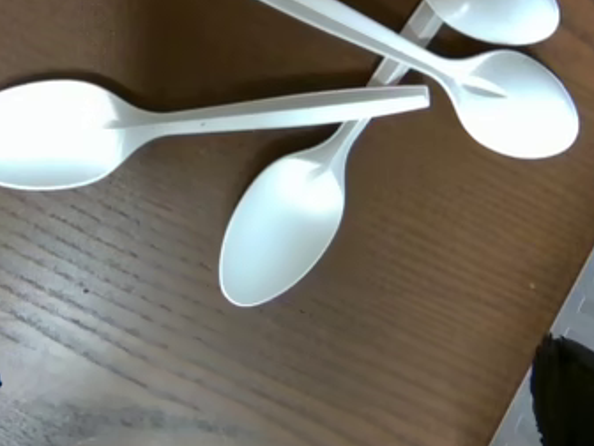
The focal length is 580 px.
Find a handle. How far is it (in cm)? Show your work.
Position in the image: (320, 108)
Edge pixels: (154, 125), (428, 97)
Size in pixels = √((428 - 154)² + (125 - 97)²) = 275 px
Real size ≈ 10.0 cm
Distance from the camera = focal length · real size / size in pixels = 580 · 10.0 / 275 = 21.1 cm
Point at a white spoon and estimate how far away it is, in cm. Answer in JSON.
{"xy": [46, 135], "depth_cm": 19.7}
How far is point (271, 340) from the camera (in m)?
0.226
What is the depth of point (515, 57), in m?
0.217
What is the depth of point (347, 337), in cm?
22.9
